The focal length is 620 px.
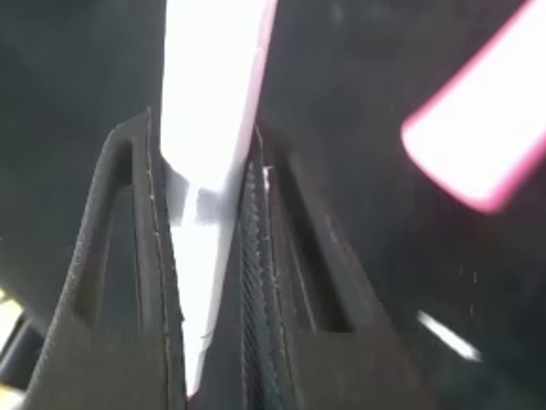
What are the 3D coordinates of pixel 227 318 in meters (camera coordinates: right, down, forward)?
(-0.021, 0.049, 0.273)

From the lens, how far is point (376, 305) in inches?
3.54

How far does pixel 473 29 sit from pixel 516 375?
109 millimetres

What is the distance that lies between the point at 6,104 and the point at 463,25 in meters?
0.216

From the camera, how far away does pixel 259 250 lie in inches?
3.81

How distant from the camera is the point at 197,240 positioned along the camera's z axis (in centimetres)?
11.6

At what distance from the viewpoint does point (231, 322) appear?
27.4cm

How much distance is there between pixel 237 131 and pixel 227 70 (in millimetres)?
11

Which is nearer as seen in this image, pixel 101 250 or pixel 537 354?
pixel 101 250

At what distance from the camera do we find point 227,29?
0.092 m

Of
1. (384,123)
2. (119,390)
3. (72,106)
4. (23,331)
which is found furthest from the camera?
(23,331)

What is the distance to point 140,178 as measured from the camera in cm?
10.1

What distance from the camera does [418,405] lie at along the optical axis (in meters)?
0.078

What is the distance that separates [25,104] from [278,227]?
0.727 ft

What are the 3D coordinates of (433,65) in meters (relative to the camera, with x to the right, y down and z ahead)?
(0.043, -0.039, 0.178)

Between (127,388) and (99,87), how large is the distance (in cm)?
19.7

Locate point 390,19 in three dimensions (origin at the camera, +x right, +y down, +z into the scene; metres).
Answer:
(0.032, -0.052, 0.177)

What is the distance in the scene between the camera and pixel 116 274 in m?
0.089

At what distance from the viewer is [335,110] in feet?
0.654

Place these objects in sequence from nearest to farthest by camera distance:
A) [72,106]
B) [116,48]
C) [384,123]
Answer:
[384,123] → [116,48] → [72,106]

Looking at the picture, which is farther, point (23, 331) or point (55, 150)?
point (23, 331)

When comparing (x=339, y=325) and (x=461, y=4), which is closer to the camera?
(x=339, y=325)

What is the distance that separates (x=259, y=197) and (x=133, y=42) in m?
0.146
